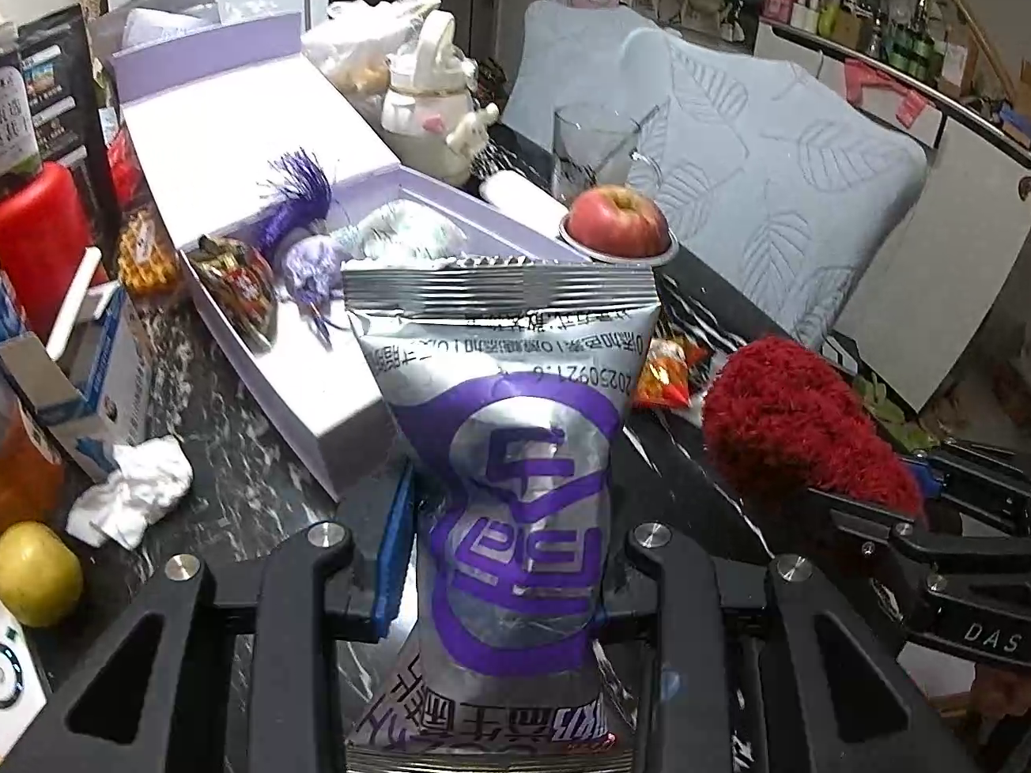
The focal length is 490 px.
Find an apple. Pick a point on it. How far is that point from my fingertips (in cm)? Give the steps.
Where the fingertips would meet: at (482, 443), depth: about 13.1 cm
Apple: at (610, 218), depth: about 33.7 cm
Forward = object depth - fingertip depth = 33.7 - 13.1 = 20.6 cm
Right of the fingertips: about 9.2 cm
Down from the fingertips: about -10.5 cm
Total distance = sqrt(forward^2 + right^2 + down^2) = sqrt(20.6^2 + 9.2^2 + (-10.5)^2) = 24.9 cm
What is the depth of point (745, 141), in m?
0.498
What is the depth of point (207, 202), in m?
0.340
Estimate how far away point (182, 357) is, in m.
0.309
